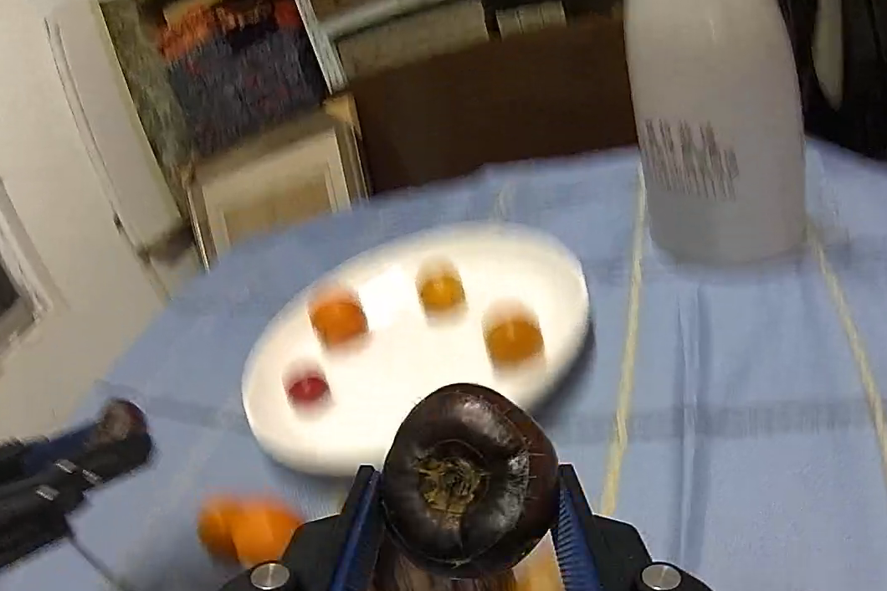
**If a portrait-mode effect kept the foreground crisp and blurred the background, which of the small orange fruit seen at (438, 280) or the dark wrinkled fruit seen at (471, 468) would end up blurrier?**
The small orange fruit.

**If this image loads line by line from the top down, which of the small orange fruit seen at (438, 280) or the dark wrinkled fruit seen at (471, 468) appears on screen first?**
The small orange fruit.

**Reading the picture as a north-up map, is the dark wrinkled fruit seen at (471, 468) further north than the small orange fruit seen at (438, 280)?**
No.

